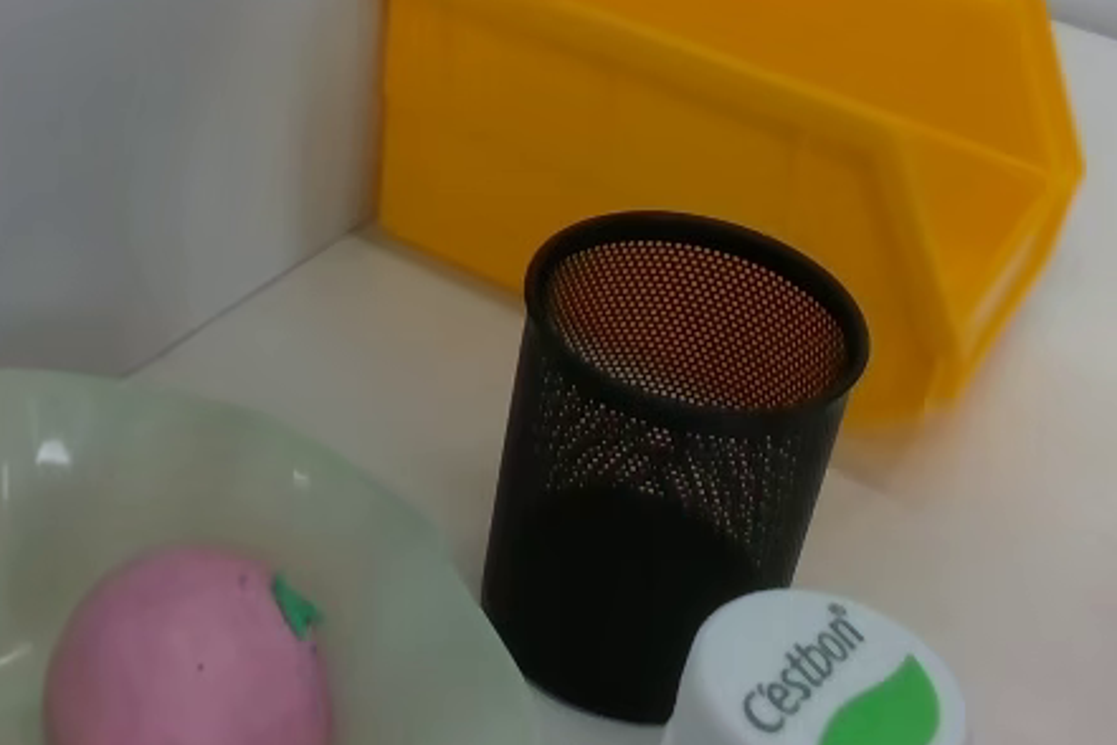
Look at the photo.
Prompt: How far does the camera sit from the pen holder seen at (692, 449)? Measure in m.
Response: 0.343 metres.

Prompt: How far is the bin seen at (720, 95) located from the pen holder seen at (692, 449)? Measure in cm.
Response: 14.4 centimetres.

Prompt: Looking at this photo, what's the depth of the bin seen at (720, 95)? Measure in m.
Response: 0.455 metres.

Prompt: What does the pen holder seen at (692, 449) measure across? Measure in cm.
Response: 7.6 centimetres.

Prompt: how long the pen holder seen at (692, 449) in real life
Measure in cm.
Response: 12.9 centimetres.

